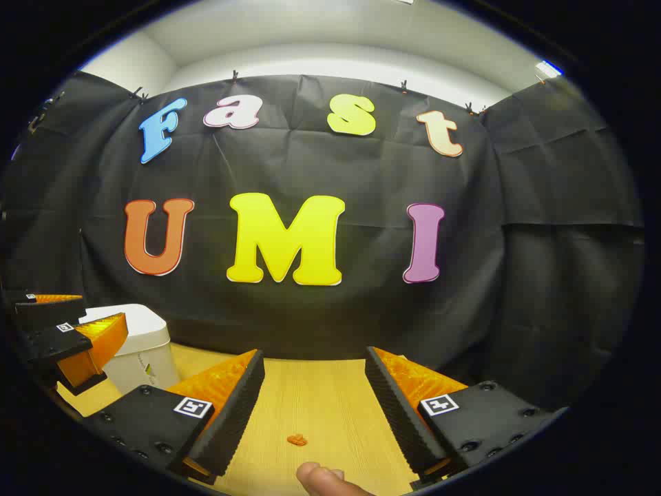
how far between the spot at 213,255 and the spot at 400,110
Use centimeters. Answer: 99.4 centimeters.
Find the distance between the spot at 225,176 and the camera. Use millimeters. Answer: 663 millimeters.
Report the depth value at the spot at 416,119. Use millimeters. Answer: 737 millimeters.
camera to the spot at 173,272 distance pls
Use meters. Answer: 0.619 meters.
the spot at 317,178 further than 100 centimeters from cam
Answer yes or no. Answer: No.
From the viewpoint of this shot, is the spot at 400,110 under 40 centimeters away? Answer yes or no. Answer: No.
